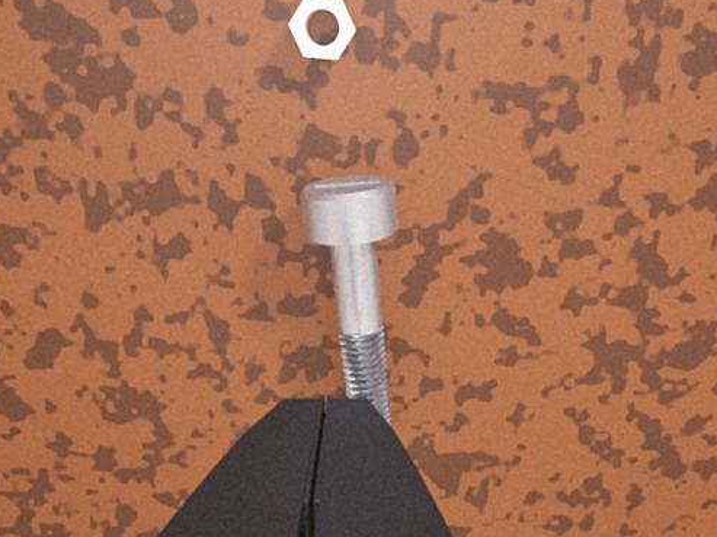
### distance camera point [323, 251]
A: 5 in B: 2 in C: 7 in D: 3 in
C

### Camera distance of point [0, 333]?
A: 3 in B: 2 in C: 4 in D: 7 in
D

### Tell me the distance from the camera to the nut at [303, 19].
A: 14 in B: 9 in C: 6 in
C

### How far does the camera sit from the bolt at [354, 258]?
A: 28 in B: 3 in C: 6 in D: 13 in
C

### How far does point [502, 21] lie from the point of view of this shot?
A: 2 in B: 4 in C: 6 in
C

